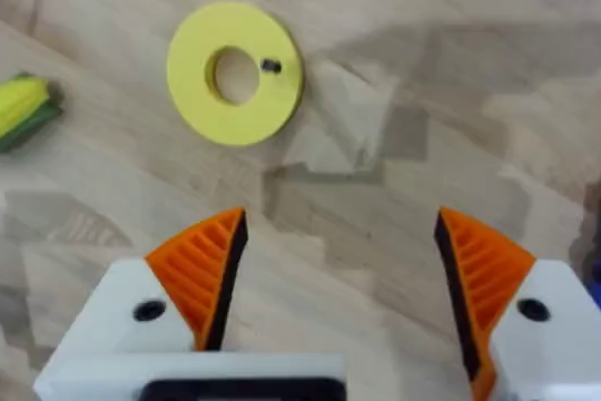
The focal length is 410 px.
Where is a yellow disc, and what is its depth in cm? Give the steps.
Location: (227, 26)
Edges: (183, 22), (284, 123)
Size in pixels = sqrt((284 - 183)**2 + (123 - 22)**2) = 143 px
Real size ~ 8.8 cm
Distance from the camera = focal length * real size / size in pixels = 410 * 8.8 / 143 = 25.2 cm
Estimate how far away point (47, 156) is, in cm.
30.8
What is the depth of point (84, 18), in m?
0.28
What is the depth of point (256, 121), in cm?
27.0
